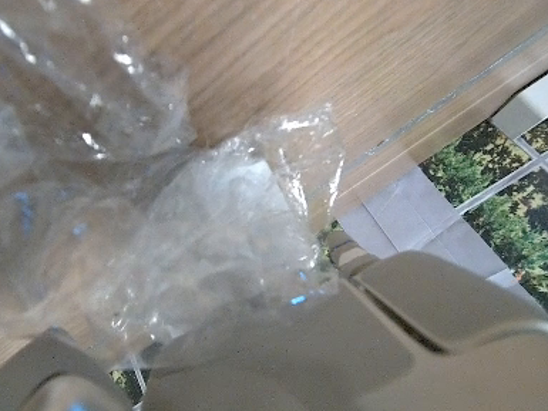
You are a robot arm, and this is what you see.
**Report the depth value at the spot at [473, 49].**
~9.4 inches.

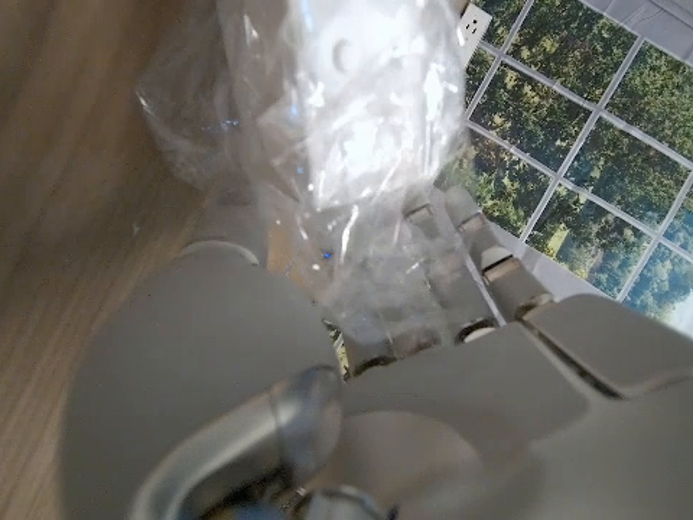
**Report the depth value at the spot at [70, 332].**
~5.0 inches.

